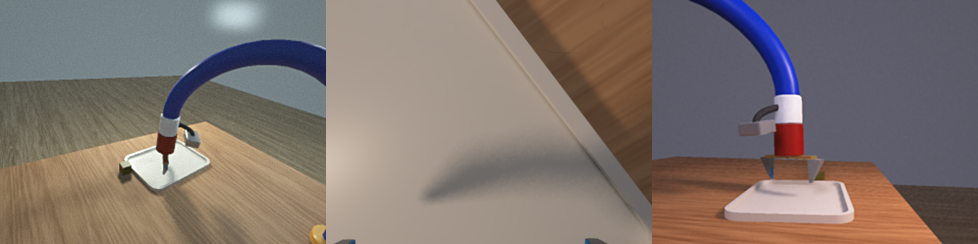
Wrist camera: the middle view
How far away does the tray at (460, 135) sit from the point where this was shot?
11.9 cm.

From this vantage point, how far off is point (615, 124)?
11.7 cm.

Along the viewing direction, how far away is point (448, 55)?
11.2 cm.

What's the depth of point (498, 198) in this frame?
12.4 cm.

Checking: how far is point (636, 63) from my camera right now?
11.1 cm.

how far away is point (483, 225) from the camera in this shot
12.8 cm.

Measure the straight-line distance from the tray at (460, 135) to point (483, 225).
5.5 cm.

